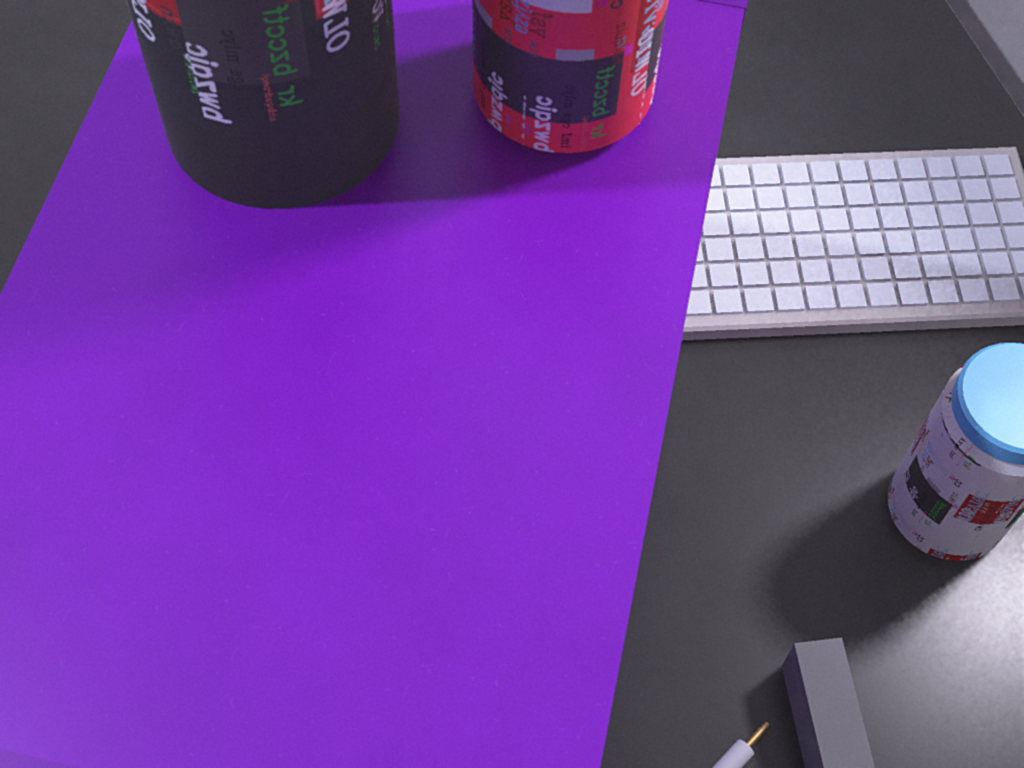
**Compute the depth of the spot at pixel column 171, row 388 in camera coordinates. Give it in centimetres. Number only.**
47.8

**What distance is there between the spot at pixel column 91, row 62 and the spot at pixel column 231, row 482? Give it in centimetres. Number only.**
59.6

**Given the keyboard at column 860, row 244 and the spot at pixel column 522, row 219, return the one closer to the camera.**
spot at pixel column 522, row 219

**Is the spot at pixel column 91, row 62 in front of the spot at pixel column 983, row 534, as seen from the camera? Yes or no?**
no

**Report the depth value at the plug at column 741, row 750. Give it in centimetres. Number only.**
73.2

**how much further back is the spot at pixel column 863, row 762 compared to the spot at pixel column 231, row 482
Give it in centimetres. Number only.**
24.4

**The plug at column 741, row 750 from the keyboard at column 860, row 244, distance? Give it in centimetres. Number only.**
33.0

